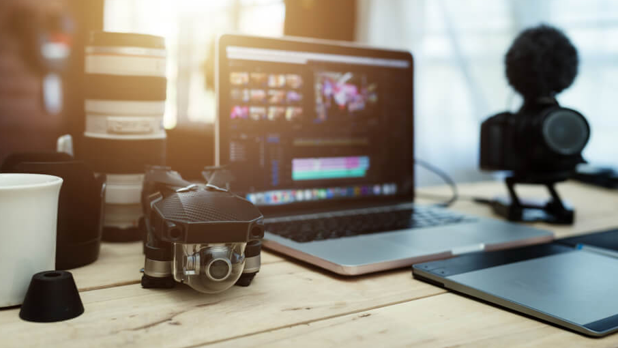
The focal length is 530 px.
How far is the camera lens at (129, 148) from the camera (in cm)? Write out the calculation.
Endpoints: (124, 32), (124, 241)
Actual span ≈ 26.7 cm
Span in pixels = 241 - 32 = 209 px
Depth = focal length · actual span / span in pixels = 530 · 26.7 / 209 = 67.7 cm
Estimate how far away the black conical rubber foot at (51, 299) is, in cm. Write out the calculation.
Endpoints: (20, 308), (84, 308)
Actual span ≈ 5.3 cm
Span in pixels = 84 - 20 = 64 px
Depth = focal length · actual span / span in pixels = 530 · 5.3 / 64 = 43.9 cm
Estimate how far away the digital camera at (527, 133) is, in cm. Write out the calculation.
Endpoints: (479, 136), (590, 136)
Actual span ≈ 19.1 cm
Span in pixels = 590 - 479 = 111 px
Depth = focal length · actual span / span in pixels = 530 · 19.1 / 111 = 91.2 cm
